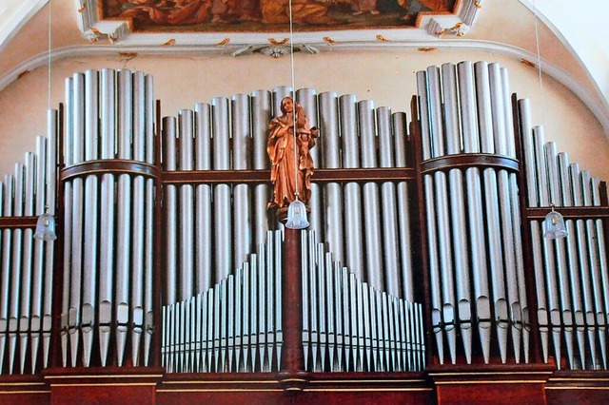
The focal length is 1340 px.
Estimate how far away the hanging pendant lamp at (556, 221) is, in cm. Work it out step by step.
Edges: (553, 207), (553, 239)
Physical size ≈ 34.6 cm
Size in the image = 239 - 207 = 32 px
Distance = focal length × physical size / size in the image = 1340 × 34.6 / 32 = 1448.9 cm
